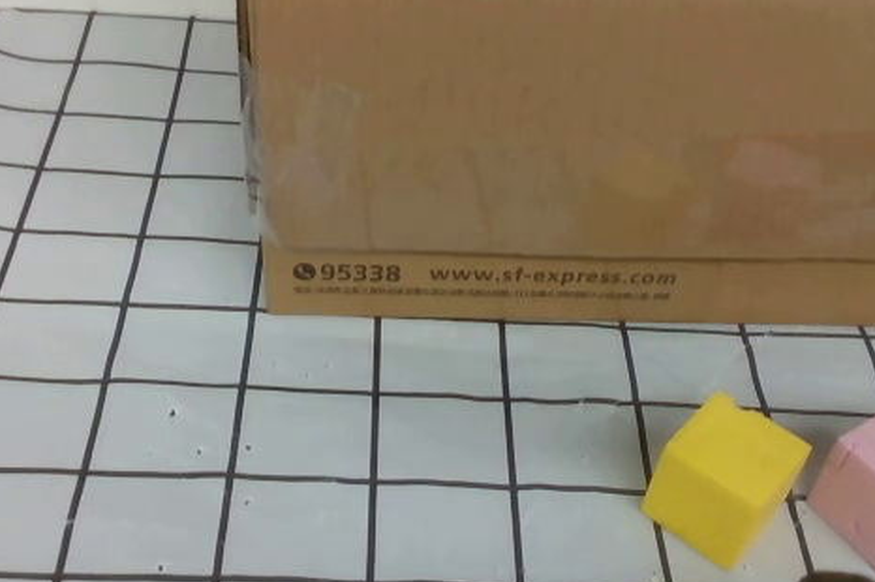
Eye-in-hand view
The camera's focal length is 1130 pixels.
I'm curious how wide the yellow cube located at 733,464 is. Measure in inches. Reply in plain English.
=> To fit around the yellow cube located at 733,464, the fingers should spread 1.5 inches.
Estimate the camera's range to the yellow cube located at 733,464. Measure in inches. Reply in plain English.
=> From the lens, the yellow cube located at 733,464 is about 14.5 inches away.
